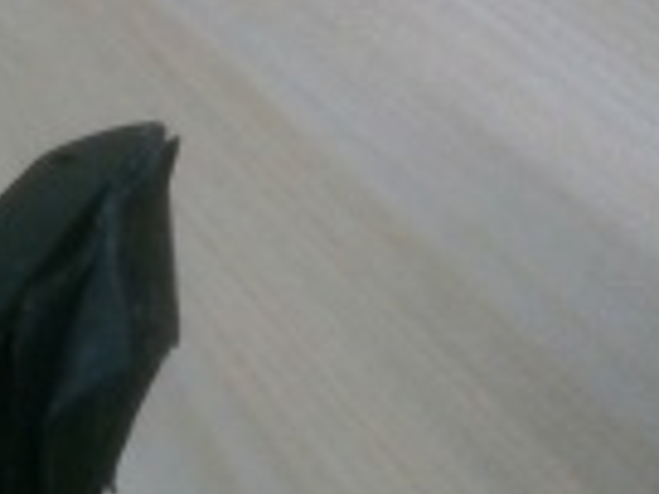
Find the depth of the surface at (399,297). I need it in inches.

5.8 in

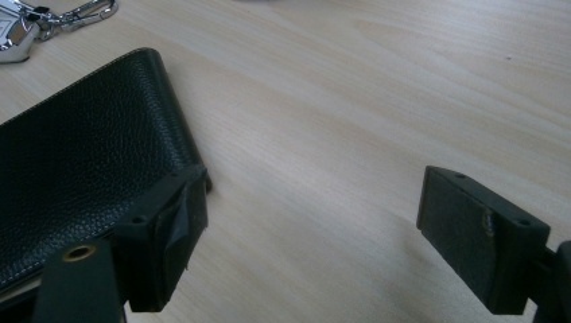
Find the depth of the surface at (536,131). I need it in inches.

5.0 in

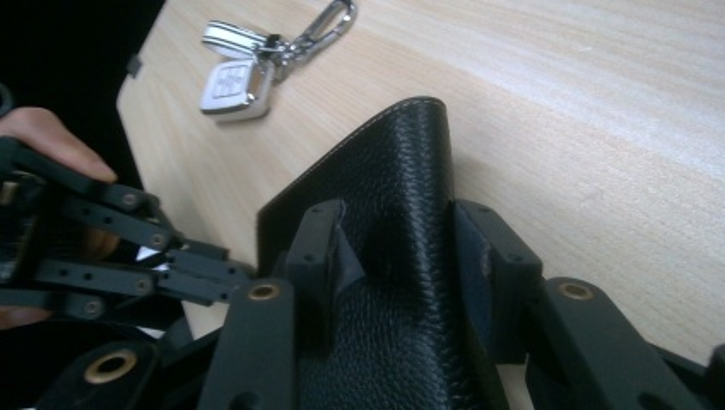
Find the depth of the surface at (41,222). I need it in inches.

6.3 in

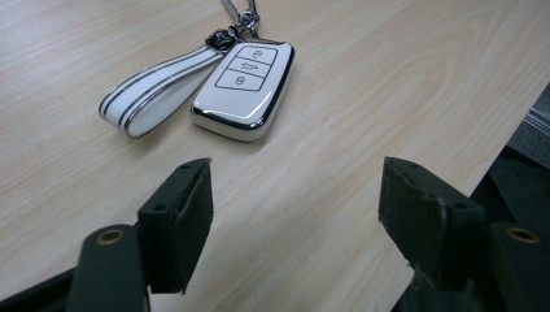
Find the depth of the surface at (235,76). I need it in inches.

5.8 in

